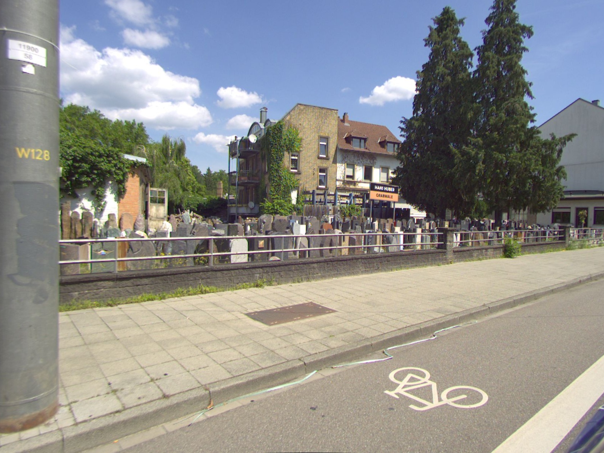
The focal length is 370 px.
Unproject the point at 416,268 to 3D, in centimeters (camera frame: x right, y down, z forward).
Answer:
(296, 104, 961)

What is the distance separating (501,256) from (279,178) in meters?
25.8

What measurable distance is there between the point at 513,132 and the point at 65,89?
24.7 meters

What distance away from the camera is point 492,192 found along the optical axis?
22.4m

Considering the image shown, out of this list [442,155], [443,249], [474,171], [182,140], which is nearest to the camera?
[443,249]

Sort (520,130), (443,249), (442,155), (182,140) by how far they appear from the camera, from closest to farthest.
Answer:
(443,249), (520,130), (442,155), (182,140)

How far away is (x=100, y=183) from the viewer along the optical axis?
51.1 feet

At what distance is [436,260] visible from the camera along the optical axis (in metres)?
10.6

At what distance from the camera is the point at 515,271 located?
9.81 m

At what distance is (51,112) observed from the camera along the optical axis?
100 inches

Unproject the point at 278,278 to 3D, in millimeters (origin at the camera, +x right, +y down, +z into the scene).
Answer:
(-439, 965, 7205)

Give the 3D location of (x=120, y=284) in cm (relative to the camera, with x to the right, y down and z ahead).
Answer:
(-261, 80, 546)

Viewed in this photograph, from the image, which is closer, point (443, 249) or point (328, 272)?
point (328, 272)

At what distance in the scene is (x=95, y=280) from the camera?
523cm

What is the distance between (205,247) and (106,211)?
10.1 meters

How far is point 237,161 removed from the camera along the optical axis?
3999 centimetres

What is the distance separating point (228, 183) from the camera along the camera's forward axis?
4376cm

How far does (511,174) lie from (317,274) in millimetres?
18918

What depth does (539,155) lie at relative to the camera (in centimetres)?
2168

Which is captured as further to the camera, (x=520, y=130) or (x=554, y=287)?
(x=520, y=130)

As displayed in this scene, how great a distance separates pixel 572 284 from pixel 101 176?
16279 millimetres

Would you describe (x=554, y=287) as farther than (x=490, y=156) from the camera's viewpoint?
No

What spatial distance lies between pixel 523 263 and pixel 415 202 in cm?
2199
